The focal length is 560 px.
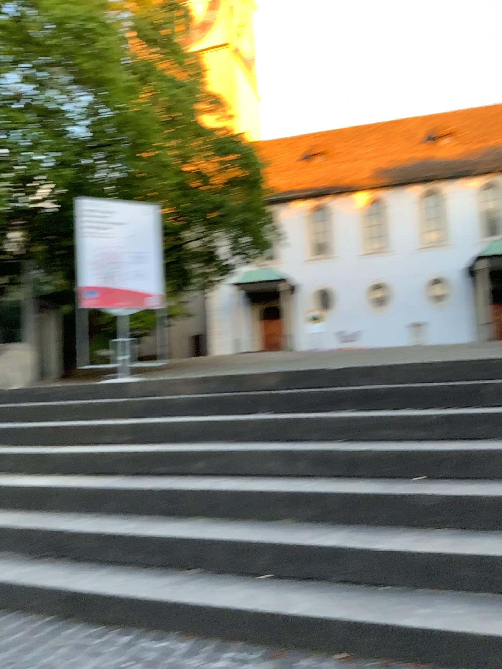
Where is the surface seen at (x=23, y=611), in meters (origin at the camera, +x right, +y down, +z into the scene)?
(-1.00, 1.25, 2.47)

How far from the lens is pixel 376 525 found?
2.49 m

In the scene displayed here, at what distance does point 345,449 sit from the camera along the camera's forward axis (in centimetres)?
305

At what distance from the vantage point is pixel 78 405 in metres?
4.57

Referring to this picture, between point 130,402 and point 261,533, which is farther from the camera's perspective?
point 130,402

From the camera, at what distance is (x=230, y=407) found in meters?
3.84

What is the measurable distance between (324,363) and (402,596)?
231cm

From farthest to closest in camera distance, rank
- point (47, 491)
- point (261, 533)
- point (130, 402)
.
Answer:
point (130, 402)
point (47, 491)
point (261, 533)

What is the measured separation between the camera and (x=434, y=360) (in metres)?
3.94

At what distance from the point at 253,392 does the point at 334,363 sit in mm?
683

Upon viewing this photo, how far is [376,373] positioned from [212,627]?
7.01 feet

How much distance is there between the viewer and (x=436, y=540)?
2271mm

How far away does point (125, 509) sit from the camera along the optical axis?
9.94 ft

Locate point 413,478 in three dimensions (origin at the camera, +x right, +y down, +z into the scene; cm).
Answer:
(80, 74, 276)

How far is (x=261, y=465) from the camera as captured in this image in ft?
10.6

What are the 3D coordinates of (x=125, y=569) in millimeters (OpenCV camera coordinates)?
(-570, 1111, 2566)

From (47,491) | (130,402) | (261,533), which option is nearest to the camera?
(261,533)

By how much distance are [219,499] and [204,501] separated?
3.3 inches

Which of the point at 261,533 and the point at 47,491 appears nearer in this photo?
the point at 261,533

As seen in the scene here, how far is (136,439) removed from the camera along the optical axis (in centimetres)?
386

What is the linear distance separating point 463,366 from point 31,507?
2.87 metres

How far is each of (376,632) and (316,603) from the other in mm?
234
